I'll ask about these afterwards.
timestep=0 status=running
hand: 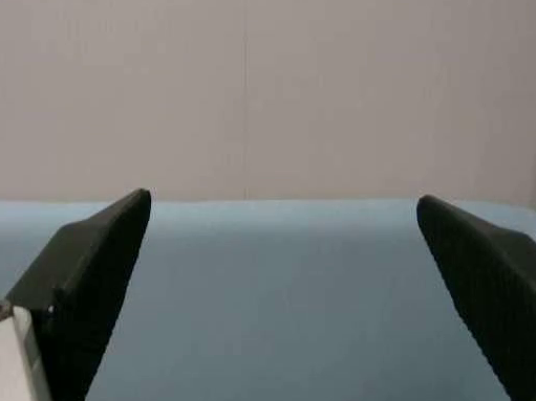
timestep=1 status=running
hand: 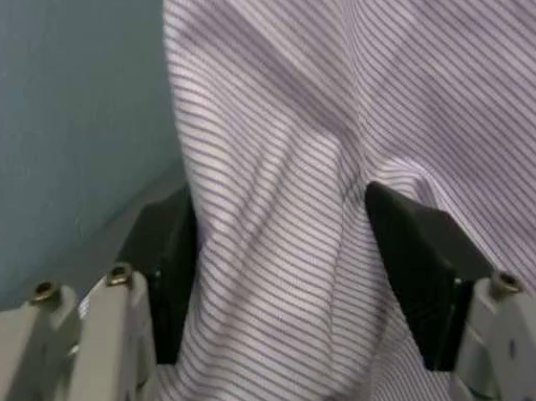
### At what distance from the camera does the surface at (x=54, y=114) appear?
39.1 centimeters

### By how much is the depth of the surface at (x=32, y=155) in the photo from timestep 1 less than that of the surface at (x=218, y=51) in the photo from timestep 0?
37.3 centimeters

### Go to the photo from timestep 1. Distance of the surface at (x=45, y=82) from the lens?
38.9 centimeters

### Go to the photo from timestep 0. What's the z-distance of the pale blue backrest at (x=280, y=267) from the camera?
33.9 centimeters

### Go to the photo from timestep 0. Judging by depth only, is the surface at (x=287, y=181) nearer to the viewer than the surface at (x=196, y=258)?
No

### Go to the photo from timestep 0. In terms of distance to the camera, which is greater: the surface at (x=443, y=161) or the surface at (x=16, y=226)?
The surface at (x=443, y=161)

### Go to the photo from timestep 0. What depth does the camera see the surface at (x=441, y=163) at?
84.2 centimeters

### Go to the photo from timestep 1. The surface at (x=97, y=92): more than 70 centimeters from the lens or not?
No

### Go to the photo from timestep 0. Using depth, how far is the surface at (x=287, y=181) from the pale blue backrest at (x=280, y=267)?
47.7 centimeters

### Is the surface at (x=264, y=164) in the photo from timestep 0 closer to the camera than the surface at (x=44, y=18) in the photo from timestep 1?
No

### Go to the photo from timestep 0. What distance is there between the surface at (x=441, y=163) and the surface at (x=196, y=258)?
71.7 centimeters

